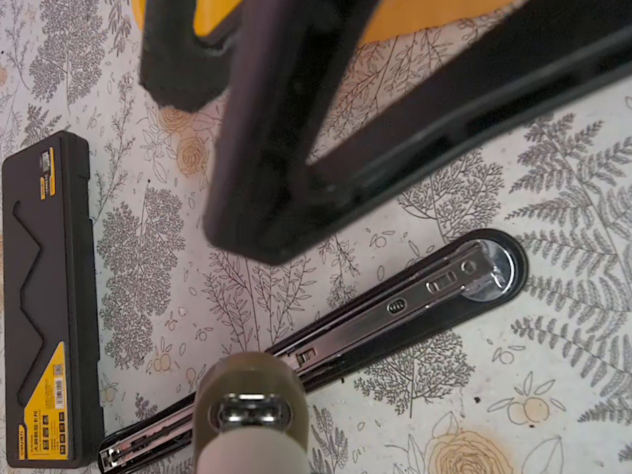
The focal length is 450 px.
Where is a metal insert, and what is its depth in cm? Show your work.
Location: (250, 409)
Endpoints: (210, 414), (293, 412)
Span in the image = sqrt((293 - 210)**2 + (414 - 412)**2) = 83 px
True span ~ 1.8 cm
Depth = focal length * true span / span in the image = 450 * 1.8 / 83 = 9.8 cm
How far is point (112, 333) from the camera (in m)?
0.356
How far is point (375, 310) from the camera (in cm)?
23.0
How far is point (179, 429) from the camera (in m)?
0.281
